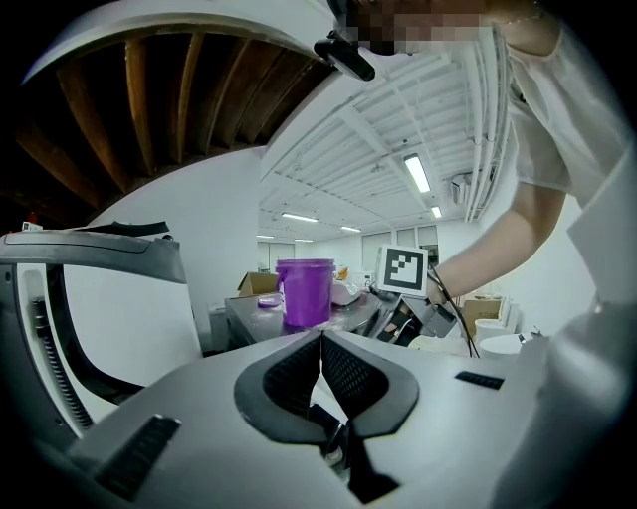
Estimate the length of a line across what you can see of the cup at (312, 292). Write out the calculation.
True size ~ 11.7 cm
Edges: (283, 294), (330, 292)
Size in pixels = sqrt((330 - 283)**2 + (294 - 292)**2) = 47 px
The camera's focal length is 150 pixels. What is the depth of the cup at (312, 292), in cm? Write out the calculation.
Depth = focal length * true size / size in pixels = 150 * 11.7 / 47 = 37.3 cm
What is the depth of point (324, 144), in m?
1.831
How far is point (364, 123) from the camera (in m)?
1.335
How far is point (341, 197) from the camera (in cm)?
356.2
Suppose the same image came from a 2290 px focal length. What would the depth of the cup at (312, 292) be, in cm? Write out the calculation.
Depth = focal length * true size / size in pixels = 2290 * 11.7 / 47 = 570.1 cm
